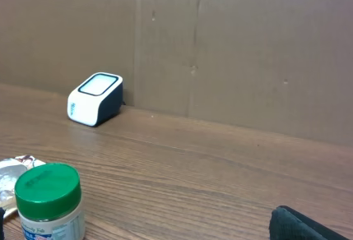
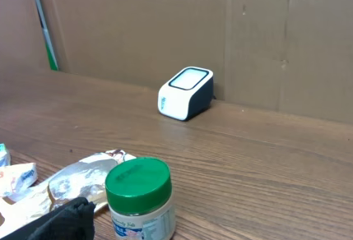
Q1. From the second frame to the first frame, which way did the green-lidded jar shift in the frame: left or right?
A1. left

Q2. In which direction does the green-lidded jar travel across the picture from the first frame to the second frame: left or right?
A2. right

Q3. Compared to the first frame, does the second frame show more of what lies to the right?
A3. no

